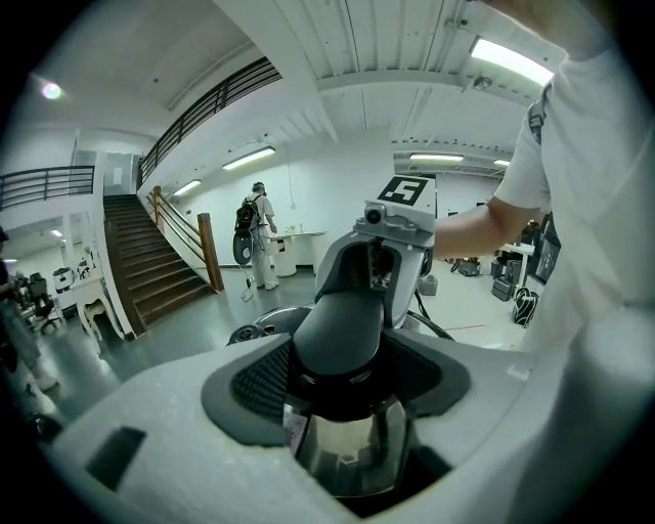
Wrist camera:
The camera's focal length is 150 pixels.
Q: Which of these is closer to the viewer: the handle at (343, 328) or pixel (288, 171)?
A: The closer one is the handle at (343, 328).
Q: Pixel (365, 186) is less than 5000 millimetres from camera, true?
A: yes
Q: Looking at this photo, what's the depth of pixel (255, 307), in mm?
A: It's about 1798 millimetres away.
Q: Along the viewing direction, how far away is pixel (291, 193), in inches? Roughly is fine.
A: 113 inches from the camera.
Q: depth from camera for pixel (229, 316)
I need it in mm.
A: 1599 millimetres, roughly.
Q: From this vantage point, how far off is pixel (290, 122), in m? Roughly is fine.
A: I'd estimate 1.94 metres.
